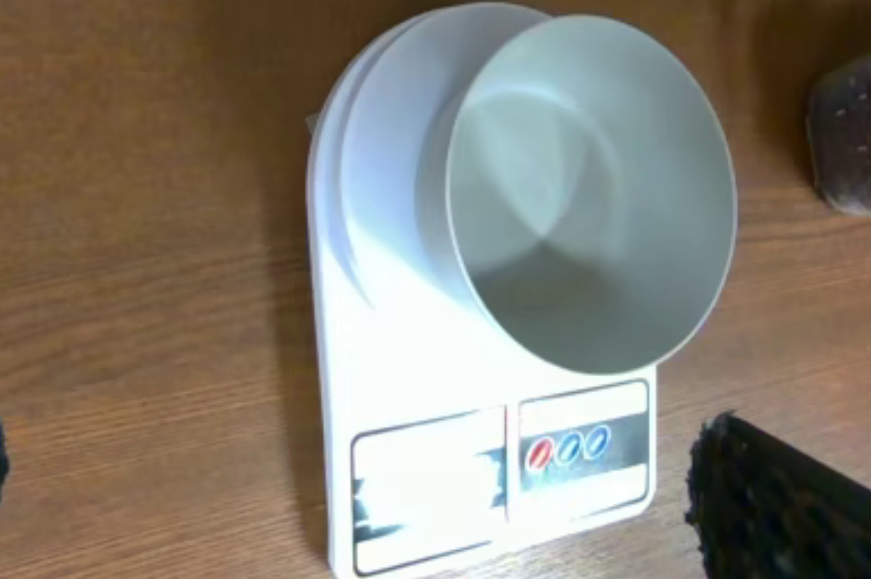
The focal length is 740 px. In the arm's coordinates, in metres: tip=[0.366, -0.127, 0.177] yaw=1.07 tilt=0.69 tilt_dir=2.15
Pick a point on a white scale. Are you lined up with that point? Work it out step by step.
White scale: at (487, 446)
Where the gripper would land if lowered straight down: (172, 348)
Offset right in the picture ≈ 0.122 m
Offset up in the picture ≈ -0.039 m
Picture right, in the arm's axes = (cos(yaw), sin(yaw)) = (cos(1.07), sin(1.07)) = (0.480, 0.877)
Picture up, in the arm's axes = (-sin(yaw), cos(yaw)) = (-0.877, 0.480)
Move = offset right * picture right + offset up * picture up = 0.122 * (0.480, 0.877) + (-0.039) * (-0.877, 0.480) = (0.093, 0.088) m
Goal = tip + move = (0.366, -0.127) + (0.093, 0.088) = (0.459, -0.039) m
Length of the move = sqrt(0.093^2 + 0.088^2) = 0.128 m
Lined up (within 0.02 m)? 0.128 >= 0.02, so no
